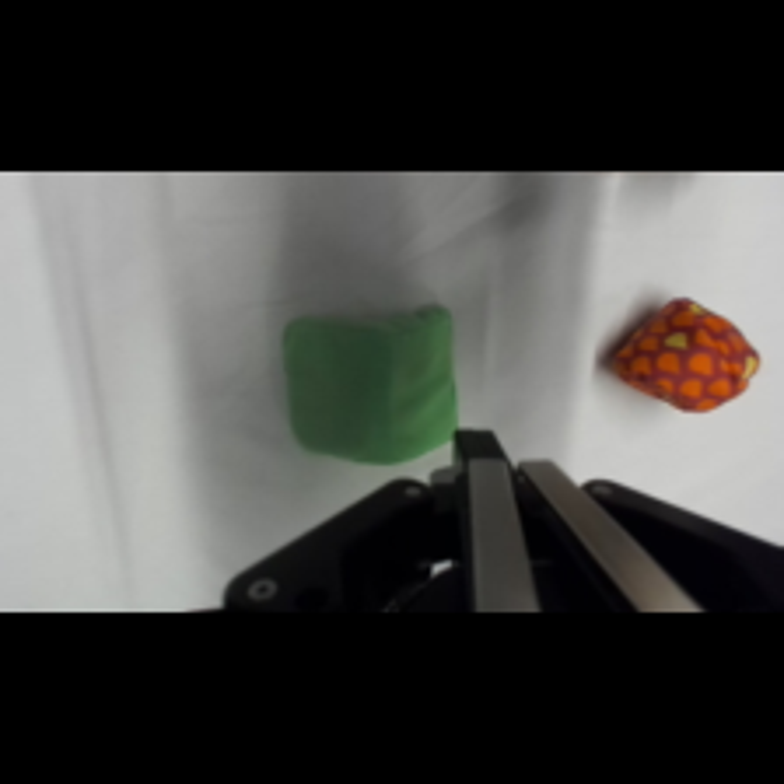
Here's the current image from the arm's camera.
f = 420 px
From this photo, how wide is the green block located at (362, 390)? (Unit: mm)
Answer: about 95 millimeters
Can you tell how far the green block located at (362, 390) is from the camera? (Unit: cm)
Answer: about 22.5 centimeters
